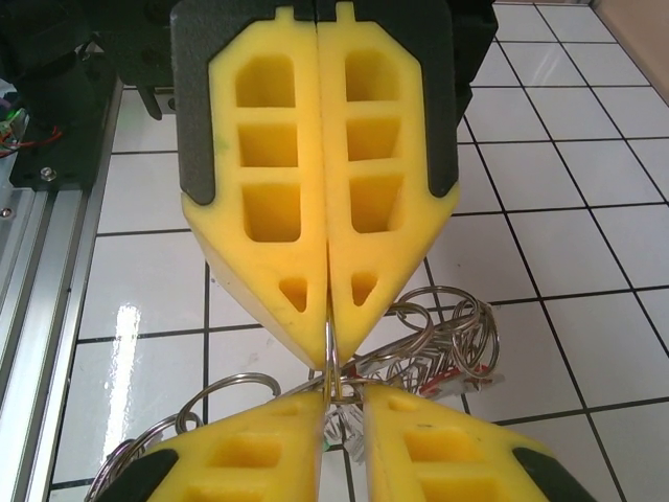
What depth does the camera see the surface at (162, 390) at? (Unit: m) Leave out the unit. Answer: 0.31
What depth does the camera see the surface at (31, 218) at? (Unit: m) Leave out the unit. Answer: 0.37
What depth does the camera see the surface at (184, 391) at? (Unit: m) Leave out the unit. Answer: 0.31
What depth does the camera see the surface at (247, 142) at? (Unit: m) Leave out the unit. Answer: 0.08
What depth does the camera see the surface at (227, 426) at? (Unit: m) Leave out the unit. Answer: 0.07
What depth does the camera see the surface at (75, 380) at? (Unit: m) Leave out the unit. Answer: 0.31
In three-dimensional space, how far apart are the surface at (75, 380) and the surface at (227, 426)? (Unit: m) Leave out the unit. Answer: 0.30
